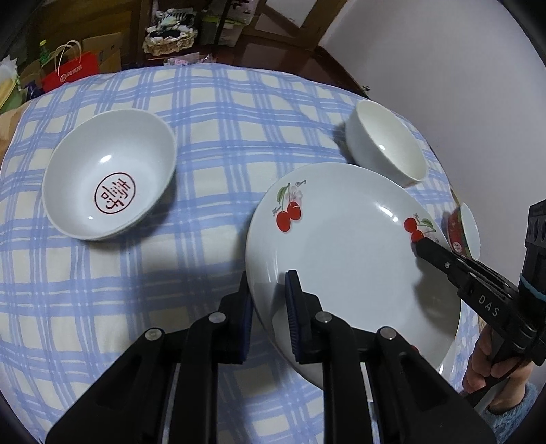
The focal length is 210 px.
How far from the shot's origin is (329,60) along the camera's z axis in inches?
57.91

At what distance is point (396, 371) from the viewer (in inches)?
1.81

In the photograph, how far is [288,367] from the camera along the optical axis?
0.467 ft

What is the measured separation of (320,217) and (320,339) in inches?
4.41

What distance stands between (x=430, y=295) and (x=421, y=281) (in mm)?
17

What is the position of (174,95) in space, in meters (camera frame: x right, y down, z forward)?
(-0.113, -0.147, 0.193)

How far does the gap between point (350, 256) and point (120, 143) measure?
220mm

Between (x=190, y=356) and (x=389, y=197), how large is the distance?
0.201 metres

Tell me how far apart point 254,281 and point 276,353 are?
0.081m

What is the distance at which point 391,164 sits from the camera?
19.9 centimetres

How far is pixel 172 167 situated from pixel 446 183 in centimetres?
60.1

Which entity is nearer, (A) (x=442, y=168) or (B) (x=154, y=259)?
(B) (x=154, y=259)

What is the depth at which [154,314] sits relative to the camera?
0.403 feet

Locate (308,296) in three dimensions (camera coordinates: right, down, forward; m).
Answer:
(0.017, 0.036, 0.096)

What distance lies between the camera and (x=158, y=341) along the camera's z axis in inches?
2.35

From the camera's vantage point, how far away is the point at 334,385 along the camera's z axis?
0.147 ft

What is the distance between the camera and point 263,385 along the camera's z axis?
0.130m

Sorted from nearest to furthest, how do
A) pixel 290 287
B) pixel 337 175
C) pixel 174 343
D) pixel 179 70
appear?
pixel 174 343
pixel 290 287
pixel 337 175
pixel 179 70

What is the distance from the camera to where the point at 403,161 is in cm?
27.1

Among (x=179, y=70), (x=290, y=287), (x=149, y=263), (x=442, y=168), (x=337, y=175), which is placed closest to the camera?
(x=290, y=287)

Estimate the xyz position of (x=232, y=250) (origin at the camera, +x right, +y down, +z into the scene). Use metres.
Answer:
(-0.032, 0.023, 0.162)

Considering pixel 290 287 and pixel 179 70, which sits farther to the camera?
pixel 179 70

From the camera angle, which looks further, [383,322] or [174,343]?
[383,322]
